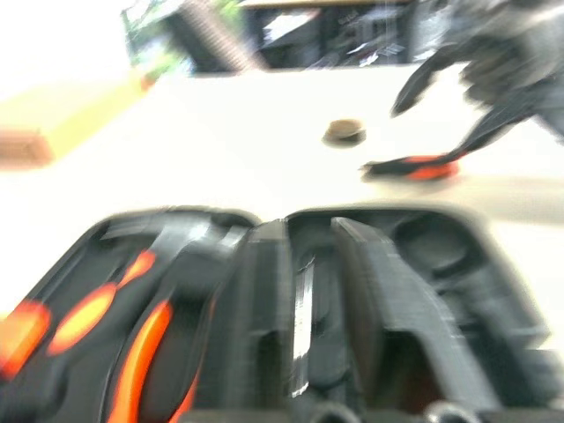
The nearer to the camera, of the spot at pixel (55,388) and the spot at pixel (467,59), is the spot at pixel (55,388).
Comparing the spot at pixel (467,239) and the spot at pixel (114,349), the smaller distance from the camera belongs to the spot at pixel (114,349).
The distance from the camera to the spot at pixel (121,345) is 185 millimeters.
The camera sees the spot at pixel (465,52) at a depth of 261 millimeters.
The distance from the camera to the spot at pixel (160,335) is 195 millimeters.
